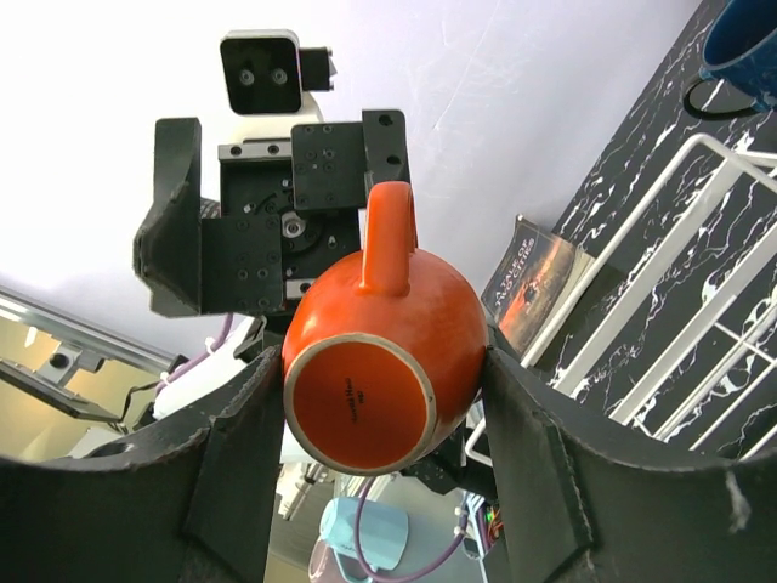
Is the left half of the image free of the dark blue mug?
Yes
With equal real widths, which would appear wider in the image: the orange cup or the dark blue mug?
The orange cup
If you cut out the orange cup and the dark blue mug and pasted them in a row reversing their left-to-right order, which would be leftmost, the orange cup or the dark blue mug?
The dark blue mug
